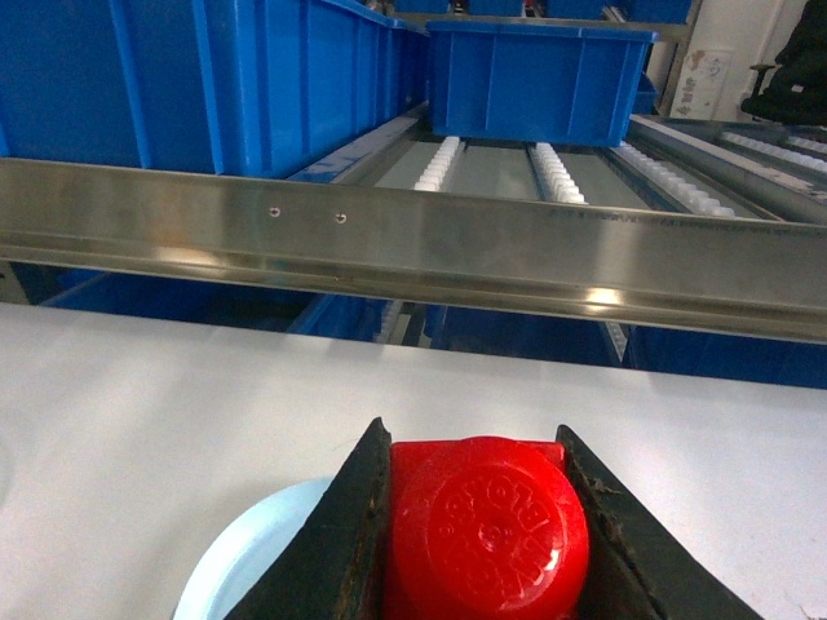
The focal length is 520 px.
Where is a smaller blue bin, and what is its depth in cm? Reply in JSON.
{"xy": [489, 93], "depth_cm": 84.4}
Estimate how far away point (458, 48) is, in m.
0.81
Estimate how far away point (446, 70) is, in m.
0.83
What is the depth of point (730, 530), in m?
0.39
